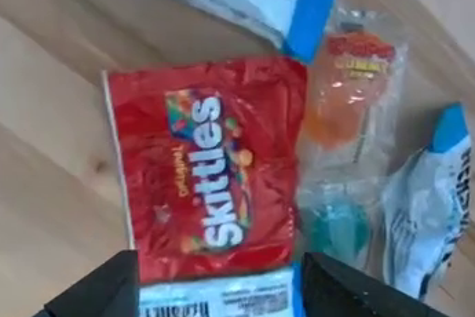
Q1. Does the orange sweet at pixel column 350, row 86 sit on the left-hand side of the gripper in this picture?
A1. No

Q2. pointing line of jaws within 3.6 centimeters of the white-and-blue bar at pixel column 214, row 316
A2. No

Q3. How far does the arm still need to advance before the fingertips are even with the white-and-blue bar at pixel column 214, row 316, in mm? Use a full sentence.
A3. Along the tool axis, the white-and-blue bar at pixel column 214, row 316 sits beyond the tool tip by 61 millimeters.

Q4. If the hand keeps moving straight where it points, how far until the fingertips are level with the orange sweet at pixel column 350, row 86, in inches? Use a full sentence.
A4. Ignoring sideways offset, the orange sweet at pixel column 350, row 86 is ahead of the fingertips along the approach axis by 2.9 inches.

